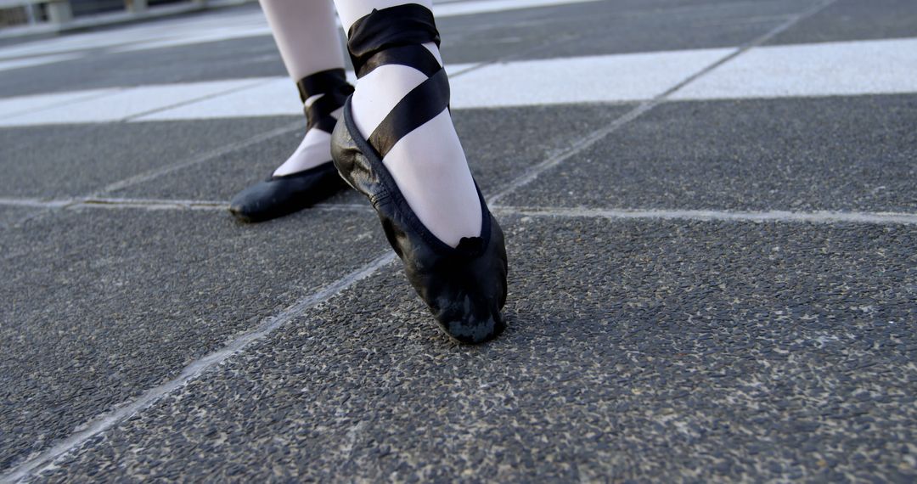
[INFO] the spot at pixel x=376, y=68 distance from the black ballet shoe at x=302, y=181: 0.350 m
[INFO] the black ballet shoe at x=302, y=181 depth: 1.340 m
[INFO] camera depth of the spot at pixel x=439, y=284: 0.977 m
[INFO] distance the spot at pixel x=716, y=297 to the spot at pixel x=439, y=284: 0.220 m
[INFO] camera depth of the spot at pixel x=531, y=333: 0.986 m
